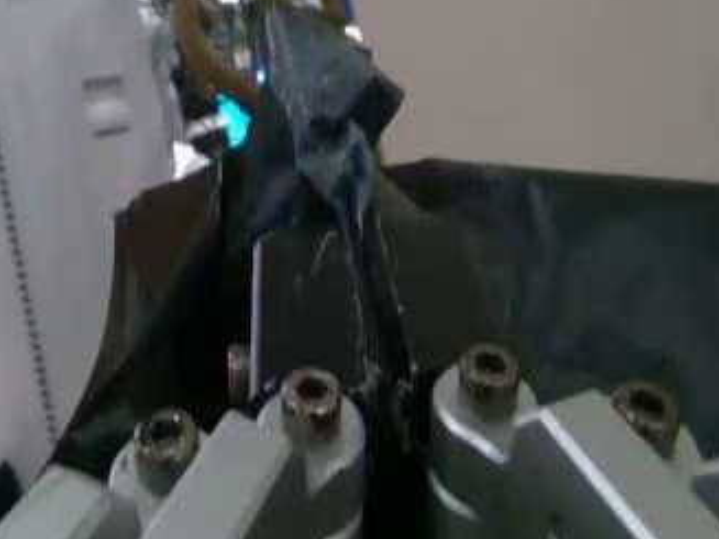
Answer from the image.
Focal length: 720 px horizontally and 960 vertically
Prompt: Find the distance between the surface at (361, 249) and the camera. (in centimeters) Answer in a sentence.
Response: Measured from the camera, the surface at (361, 249) is 11.3 centimeters away.

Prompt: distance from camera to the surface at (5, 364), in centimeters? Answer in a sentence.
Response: The depth of the surface at (5, 364) is 111.1 centimeters.

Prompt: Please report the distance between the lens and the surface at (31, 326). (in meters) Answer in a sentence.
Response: The distance from the camera to the surface at (31, 326) is 1.020 meters.

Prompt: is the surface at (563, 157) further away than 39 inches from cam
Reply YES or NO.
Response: NO

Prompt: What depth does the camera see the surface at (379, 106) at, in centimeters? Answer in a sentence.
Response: Measured from the camera, the surface at (379, 106) is 12.7 centimeters away.

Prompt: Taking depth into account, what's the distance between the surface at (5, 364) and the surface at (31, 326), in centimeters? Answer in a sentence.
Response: The actual distance between the surface at (5, 364) and the surface at (31, 326) is close to 13.6 centimeters.

